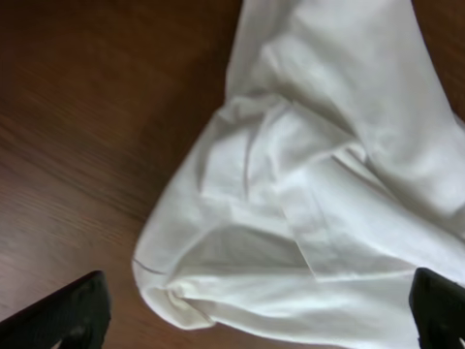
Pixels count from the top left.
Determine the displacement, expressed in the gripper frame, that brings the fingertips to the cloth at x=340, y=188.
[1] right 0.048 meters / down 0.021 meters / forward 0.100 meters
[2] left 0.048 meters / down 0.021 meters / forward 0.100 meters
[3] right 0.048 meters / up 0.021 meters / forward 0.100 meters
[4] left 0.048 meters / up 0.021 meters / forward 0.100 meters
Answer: [1]
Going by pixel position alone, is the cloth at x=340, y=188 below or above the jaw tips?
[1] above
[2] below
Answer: [1]
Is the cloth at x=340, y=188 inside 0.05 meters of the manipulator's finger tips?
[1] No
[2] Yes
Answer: [1]
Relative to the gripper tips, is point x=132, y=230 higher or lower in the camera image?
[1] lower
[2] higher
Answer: [2]
